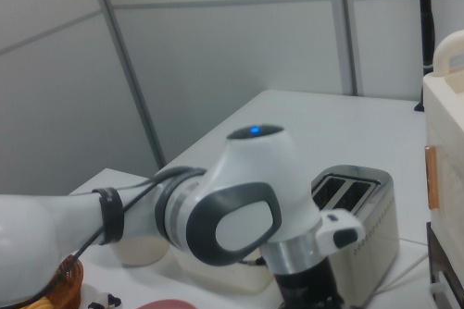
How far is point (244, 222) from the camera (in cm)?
60.7
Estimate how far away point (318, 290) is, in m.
0.700
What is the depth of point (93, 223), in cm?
64.4
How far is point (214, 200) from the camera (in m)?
0.601
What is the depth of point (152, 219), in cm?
68.7
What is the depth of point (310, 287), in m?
0.697
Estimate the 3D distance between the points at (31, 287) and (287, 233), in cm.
28.8
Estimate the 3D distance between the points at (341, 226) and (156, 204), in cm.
22.6
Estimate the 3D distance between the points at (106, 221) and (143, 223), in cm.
4.8
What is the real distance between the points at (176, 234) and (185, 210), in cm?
3.6
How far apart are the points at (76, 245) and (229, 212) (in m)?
0.178
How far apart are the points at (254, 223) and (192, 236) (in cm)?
6.9
